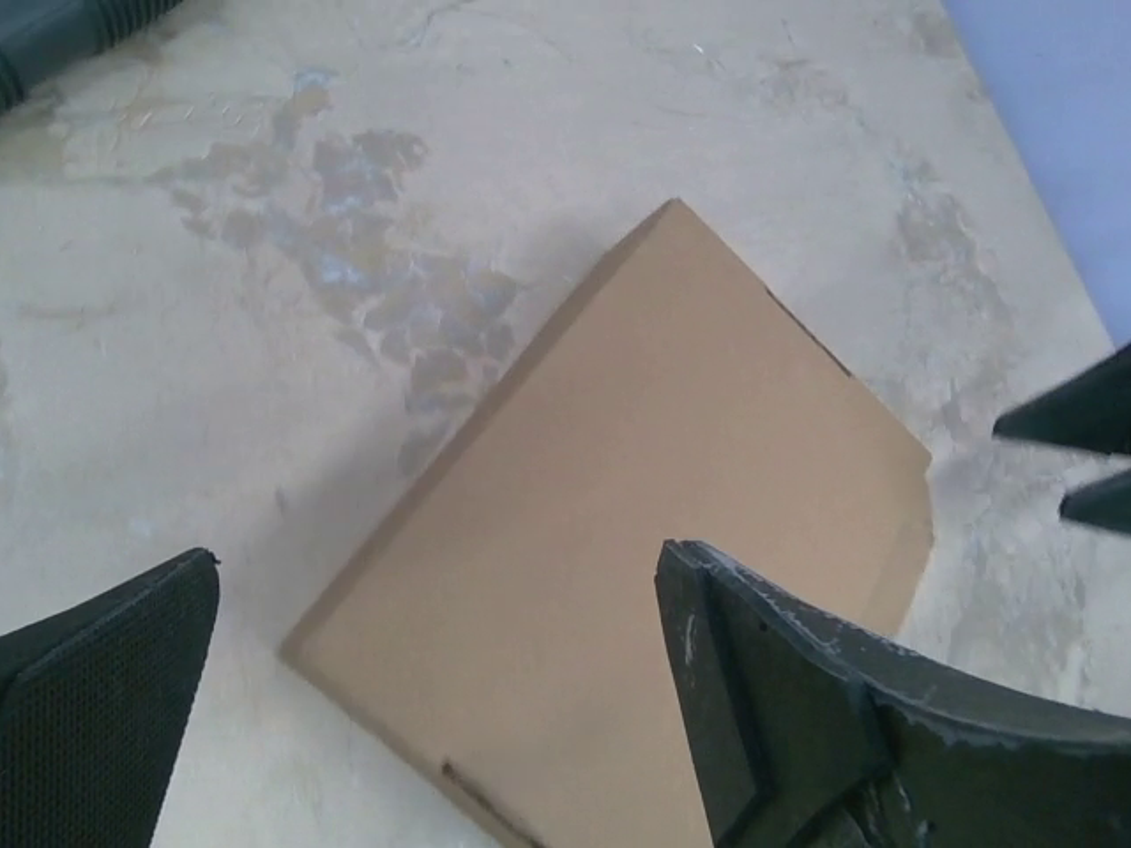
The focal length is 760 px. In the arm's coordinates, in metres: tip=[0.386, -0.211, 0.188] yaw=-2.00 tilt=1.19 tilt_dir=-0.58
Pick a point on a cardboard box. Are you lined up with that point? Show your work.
Cardboard box: pixel (672, 424)
Going straight down, the gripper lands at: (341, 607)
Gap right in the image ≈ 0.133 m
Gap up in the image ≈ 0.079 m
Image right, in the arm's axes = (cos(yaw), sin(yaw)) = (cos(-2.00), sin(-2.00)) = (-0.416, -0.909)
Image up, in the arm's axes = (-sin(yaw), cos(yaw)) = (0.909, -0.416)
Move = gap right · image right + gap up · image up = 0.133 · (-0.416, -0.909) + 0.079 · (0.909, -0.416) = (0.016, -0.154) m
Target = tip + move = (0.386, -0.211) + (0.016, -0.154) = (0.402, -0.365) m
Distance to move = √(0.016² + (-0.154)²) = 0.155 m
Lined up (within 0.02 m)? 0.155 ≥ 0.02, so no
